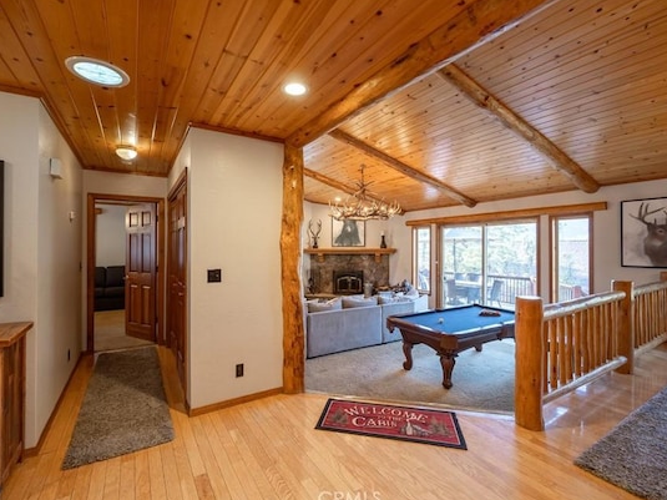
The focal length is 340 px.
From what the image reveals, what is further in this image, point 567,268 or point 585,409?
point 567,268

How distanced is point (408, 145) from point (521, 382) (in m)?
3.49

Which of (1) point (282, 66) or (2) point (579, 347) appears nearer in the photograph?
(1) point (282, 66)

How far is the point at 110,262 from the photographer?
8146 millimetres

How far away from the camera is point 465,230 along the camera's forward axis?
742 cm

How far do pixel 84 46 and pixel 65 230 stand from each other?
2.08m

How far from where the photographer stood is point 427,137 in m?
4.65

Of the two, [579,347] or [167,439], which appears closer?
[167,439]

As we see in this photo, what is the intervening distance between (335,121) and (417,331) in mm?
2417

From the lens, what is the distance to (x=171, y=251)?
4.44 m

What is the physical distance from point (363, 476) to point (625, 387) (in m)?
2.97

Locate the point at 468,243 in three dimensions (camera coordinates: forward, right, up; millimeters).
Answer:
(7392, 2939, 144)

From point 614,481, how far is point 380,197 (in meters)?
6.34

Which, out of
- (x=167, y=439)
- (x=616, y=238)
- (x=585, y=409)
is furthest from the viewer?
(x=616, y=238)

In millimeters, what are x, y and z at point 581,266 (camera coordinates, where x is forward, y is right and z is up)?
(5706, 4155, -265)

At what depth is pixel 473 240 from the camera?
23.9ft

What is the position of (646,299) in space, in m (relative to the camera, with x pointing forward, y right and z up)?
(4.25, 3.88, -0.61)

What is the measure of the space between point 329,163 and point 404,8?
467 cm

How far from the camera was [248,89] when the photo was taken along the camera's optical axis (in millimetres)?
2250

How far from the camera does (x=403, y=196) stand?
7518 millimetres

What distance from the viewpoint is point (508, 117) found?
3.79 meters

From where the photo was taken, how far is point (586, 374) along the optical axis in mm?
3151

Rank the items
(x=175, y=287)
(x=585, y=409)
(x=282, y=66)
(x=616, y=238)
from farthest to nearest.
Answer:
(x=616, y=238) > (x=175, y=287) > (x=585, y=409) > (x=282, y=66)
